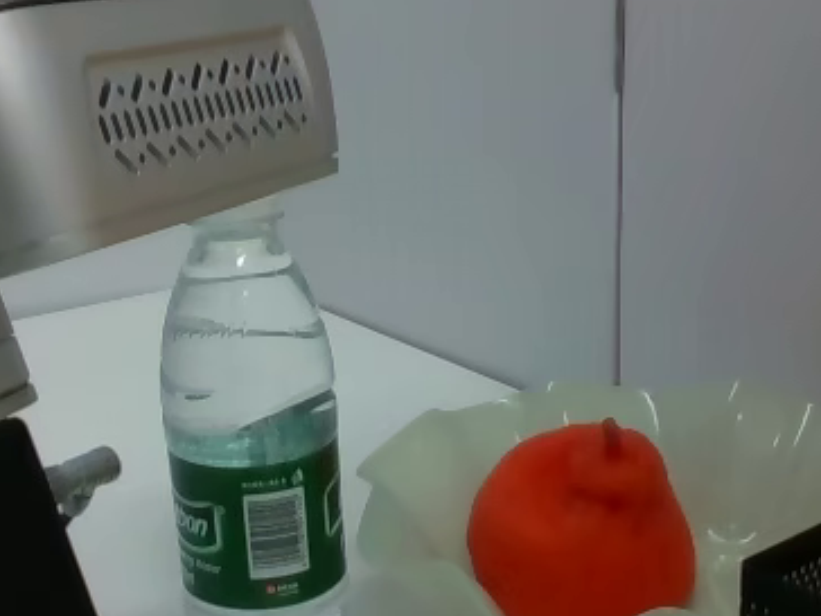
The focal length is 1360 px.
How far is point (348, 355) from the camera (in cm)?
82.1
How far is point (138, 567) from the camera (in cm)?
57.3
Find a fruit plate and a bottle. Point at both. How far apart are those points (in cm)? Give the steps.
Fruit plate: at (761, 461), depth ≈ 55.2 cm
Bottle: at (251, 409), depth ≈ 44.8 cm
Offset across the image ≈ 19.9 cm
Depth offset = 55.2 - 44.8 = 10.4 cm
Total distance = √(offset across the image² + depth offset²) = √(19.9² + 10.4²) = 22.5 cm
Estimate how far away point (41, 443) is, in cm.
71.6
